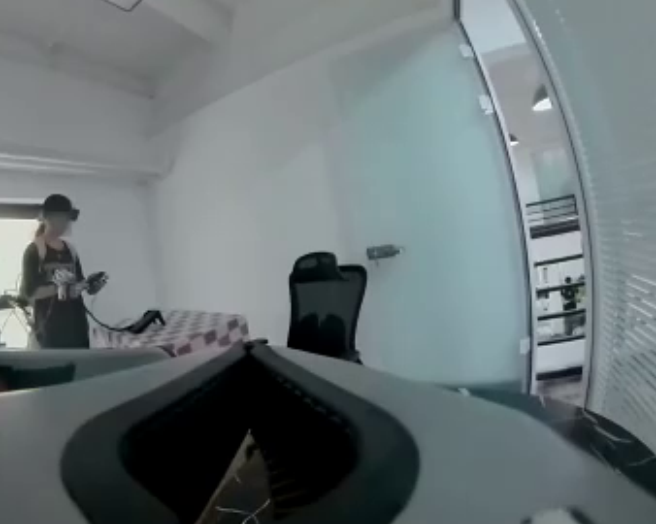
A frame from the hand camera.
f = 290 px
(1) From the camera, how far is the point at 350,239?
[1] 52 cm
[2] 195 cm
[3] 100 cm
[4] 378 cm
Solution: 2
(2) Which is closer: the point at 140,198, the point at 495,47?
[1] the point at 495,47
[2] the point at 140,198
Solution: 1
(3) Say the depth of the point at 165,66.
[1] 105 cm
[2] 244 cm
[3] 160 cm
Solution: 2
